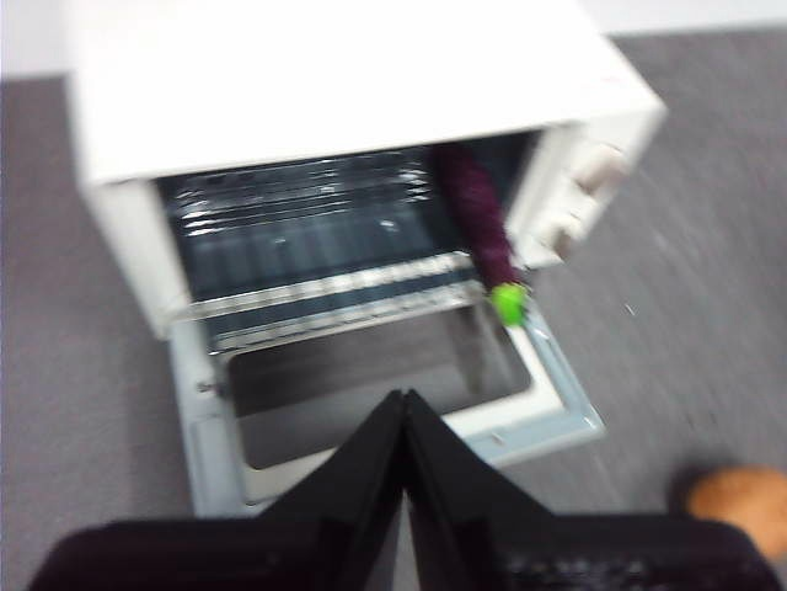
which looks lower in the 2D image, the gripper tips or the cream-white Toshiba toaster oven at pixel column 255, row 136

the gripper tips

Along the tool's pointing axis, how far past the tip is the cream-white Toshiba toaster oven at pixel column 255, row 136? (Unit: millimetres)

217

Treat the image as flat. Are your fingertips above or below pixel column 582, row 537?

above

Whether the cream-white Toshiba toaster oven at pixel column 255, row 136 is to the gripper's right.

no

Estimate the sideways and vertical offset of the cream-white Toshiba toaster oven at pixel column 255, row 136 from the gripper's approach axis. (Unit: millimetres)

83 to the left, 46 up

